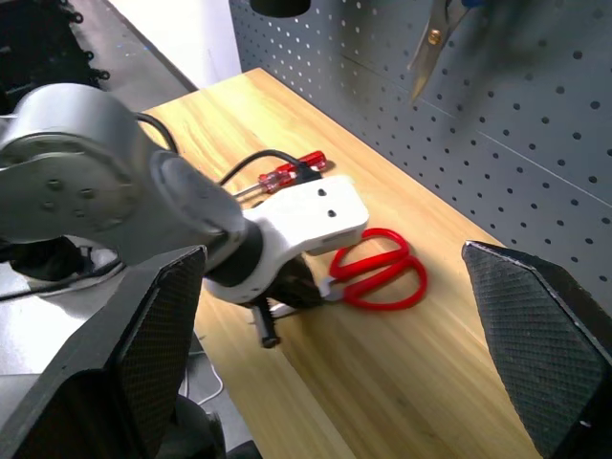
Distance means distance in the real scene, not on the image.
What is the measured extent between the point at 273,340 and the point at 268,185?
0.217m

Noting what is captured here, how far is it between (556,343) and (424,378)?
26.2 cm

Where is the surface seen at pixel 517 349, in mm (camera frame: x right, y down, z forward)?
(46, 26, 79)

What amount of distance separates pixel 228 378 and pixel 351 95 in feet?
1.221

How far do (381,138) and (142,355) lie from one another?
46.0 centimetres

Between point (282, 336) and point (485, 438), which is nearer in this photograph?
point (485, 438)

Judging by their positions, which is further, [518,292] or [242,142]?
[242,142]

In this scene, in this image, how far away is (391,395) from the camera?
0.297 m

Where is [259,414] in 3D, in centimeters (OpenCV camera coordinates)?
(-3.2, 15.0, 29.9)

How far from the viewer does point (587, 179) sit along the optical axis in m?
0.283

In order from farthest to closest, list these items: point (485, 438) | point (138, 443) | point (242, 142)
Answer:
point (242, 142) → point (485, 438) → point (138, 443)

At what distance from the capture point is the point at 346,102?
0.512m

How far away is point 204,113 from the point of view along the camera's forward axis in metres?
0.595

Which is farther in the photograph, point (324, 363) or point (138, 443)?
point (324, 363)

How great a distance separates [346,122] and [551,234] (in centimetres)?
29.8

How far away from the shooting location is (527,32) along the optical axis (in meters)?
0.266

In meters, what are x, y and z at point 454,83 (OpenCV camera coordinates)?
(0.142, -0.133, 0.345)

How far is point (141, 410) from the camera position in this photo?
6.4cm

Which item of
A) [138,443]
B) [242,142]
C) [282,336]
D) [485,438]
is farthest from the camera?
[242,142]

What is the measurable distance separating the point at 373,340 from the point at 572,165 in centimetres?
21.2

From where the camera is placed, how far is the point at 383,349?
1.058 ft

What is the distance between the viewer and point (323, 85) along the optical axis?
0.541 m

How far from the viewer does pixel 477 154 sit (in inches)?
14.36
